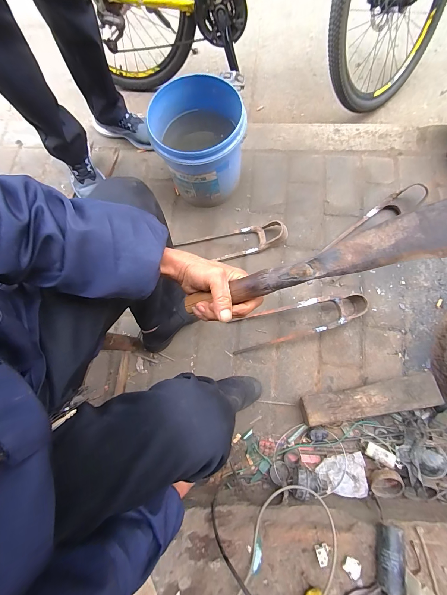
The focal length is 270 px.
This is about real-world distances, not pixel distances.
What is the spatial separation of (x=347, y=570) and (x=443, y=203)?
28.86 inches

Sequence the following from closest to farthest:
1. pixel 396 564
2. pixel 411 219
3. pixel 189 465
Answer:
pixel 411 219 < pixel 189 465 < pixel 396 564

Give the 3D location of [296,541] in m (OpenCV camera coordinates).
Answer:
(0.163, 0.537, 0.600)

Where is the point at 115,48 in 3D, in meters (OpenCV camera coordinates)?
(-0.471, -1.089, 1.182)

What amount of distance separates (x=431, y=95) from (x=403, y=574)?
177.1 centimetres

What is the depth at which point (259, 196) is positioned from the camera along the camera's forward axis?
94.0 cm

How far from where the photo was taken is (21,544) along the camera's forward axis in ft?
0.71

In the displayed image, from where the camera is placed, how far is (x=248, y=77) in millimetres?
1292

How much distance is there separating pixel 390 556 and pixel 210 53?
6.467 feet

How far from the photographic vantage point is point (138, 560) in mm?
415

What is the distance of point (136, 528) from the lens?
432 mm

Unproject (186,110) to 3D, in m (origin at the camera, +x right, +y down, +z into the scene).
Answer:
(-0.109, -0.569, 0.816)

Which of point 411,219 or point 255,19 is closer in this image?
point 411,219

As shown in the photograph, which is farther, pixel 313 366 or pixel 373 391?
pixel 313 366

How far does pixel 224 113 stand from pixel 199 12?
54.5cm

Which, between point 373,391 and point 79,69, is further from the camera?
point 79,69

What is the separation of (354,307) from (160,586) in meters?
0.83

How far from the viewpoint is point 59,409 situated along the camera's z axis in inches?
17.47

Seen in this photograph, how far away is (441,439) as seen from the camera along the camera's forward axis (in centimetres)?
71.9

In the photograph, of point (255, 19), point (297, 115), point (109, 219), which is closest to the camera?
point (109, 219)

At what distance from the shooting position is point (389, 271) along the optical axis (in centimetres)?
86.4

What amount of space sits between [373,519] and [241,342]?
521 mm

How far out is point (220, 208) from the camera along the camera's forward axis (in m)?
0.93
